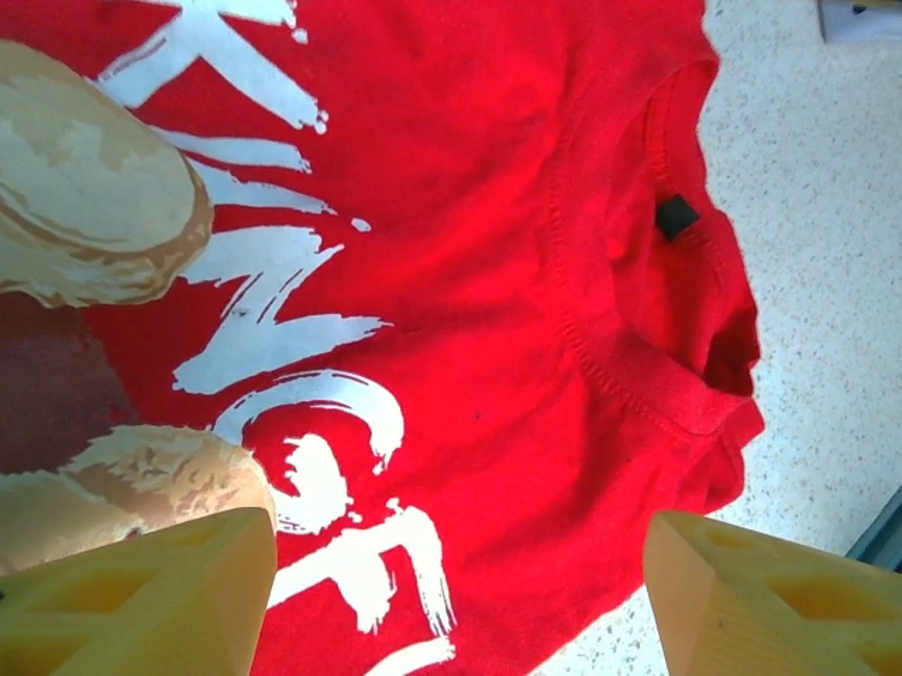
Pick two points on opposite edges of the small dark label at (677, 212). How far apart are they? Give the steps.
Physical size ≈ 1.6 cm
Endpoints: (659, 227), (689, 204)
Apparent size = sqrt((689 - 659)^2 + (227 - 204)^2) = 38 px
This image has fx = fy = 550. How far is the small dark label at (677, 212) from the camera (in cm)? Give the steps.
Depth = focal length * physical size / apparent size = 550 * 1.6 / 38 = 23.2 cm
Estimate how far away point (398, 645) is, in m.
0.170
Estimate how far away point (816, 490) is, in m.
0.348
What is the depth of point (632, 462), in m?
0.211
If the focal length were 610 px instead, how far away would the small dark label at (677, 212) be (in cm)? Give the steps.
Depth = focal length * physical size / apparent size = 610 * 1.6 / 38 = 25.7 cm
